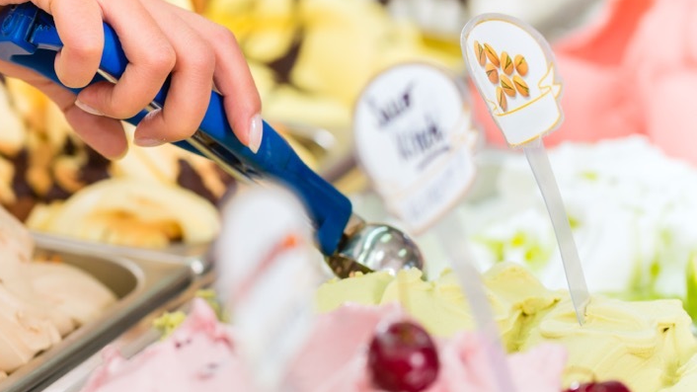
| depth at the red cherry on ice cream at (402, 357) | 61.3 cm. |
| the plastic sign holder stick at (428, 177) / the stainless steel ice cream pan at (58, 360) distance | 23.8 cm. |
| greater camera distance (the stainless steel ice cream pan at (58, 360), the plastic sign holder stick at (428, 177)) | The stainless steel ice cream pan. |
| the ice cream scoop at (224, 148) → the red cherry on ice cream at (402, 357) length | 15.7 cm. |
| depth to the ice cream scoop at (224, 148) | 74.8 cm. |
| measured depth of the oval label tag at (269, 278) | 55.4 cm. |
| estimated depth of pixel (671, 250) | 86.8 cm. |
